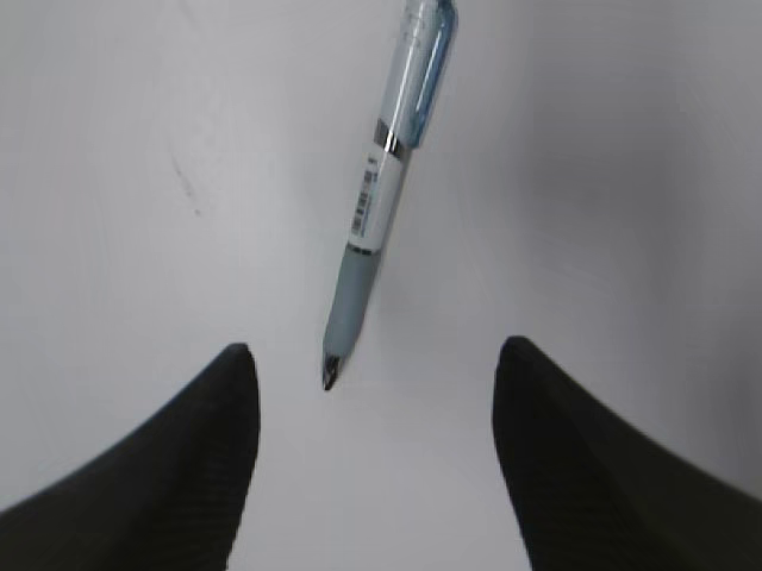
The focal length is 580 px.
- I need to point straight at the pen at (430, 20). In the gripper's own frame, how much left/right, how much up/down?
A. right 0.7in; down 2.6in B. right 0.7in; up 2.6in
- B. right 0.7in; up 2.6in
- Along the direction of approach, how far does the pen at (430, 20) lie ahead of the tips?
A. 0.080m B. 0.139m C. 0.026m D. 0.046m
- A. 0.080m
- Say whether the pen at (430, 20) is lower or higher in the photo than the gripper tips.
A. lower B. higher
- B. higher
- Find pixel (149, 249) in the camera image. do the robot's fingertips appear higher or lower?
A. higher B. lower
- B. lower
